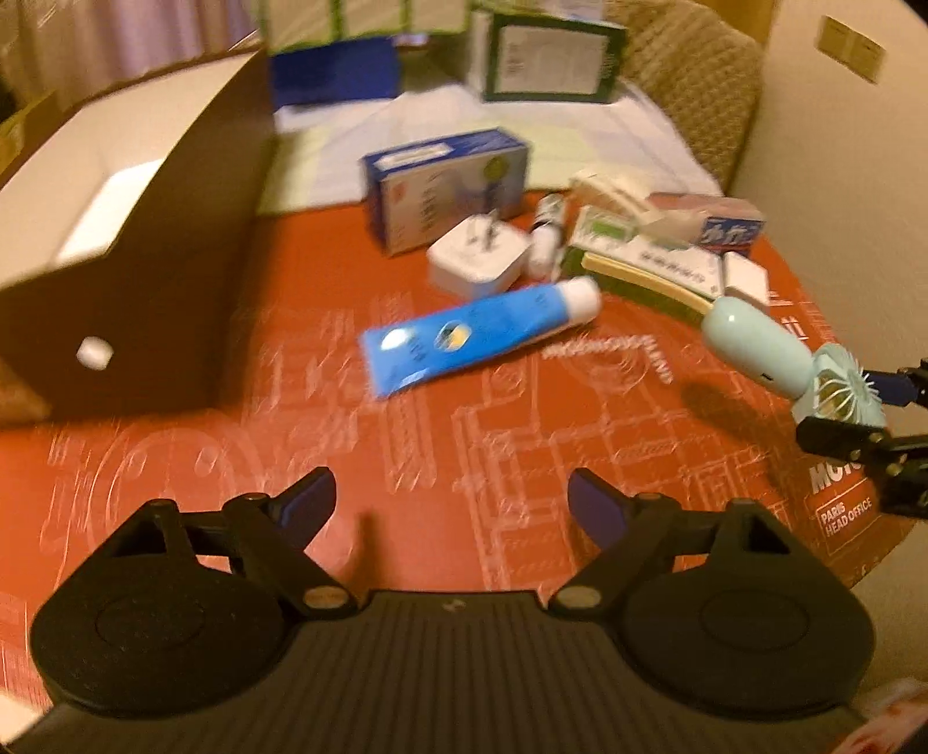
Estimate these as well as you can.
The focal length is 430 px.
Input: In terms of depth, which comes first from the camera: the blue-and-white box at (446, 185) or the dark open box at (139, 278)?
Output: the dark open box
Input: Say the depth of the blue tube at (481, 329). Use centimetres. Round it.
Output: 25 centimetres
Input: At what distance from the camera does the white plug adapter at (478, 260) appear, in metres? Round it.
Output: 0.26 metres
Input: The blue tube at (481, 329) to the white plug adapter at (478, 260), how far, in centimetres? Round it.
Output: 4 centimetres
